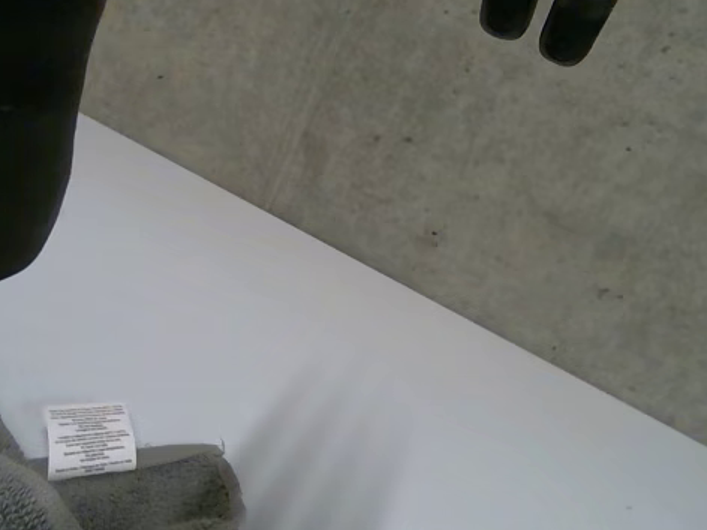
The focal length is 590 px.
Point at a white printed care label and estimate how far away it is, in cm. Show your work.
Position in the image: (90, 434)
Opposite edges: (48, 443), (133, 439)
Apparent size = √((133 − 48)² + (443 − 439)²) = 85 px
Real size ≈ 4.4 cm
Depth = focal length × real size / apparent size = 590 × 4.4 / 85 = 30.5 cm
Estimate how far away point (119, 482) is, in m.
0.306
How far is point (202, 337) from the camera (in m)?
0.492
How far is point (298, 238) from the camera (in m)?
0.749
